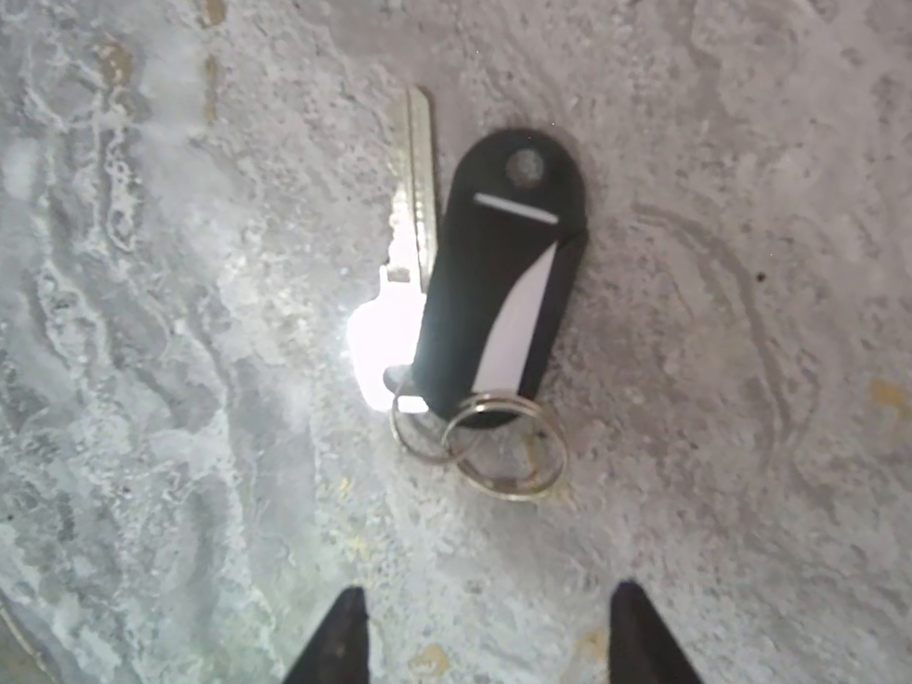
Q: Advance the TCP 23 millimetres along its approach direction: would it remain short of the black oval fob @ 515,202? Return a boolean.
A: True
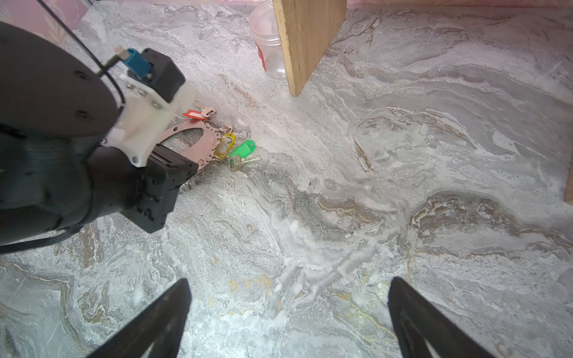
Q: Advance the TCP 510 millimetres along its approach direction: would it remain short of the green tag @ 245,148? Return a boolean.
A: False
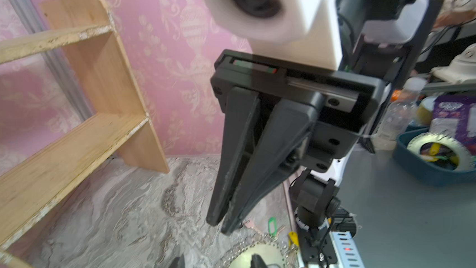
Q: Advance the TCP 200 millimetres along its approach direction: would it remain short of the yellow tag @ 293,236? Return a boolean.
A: True
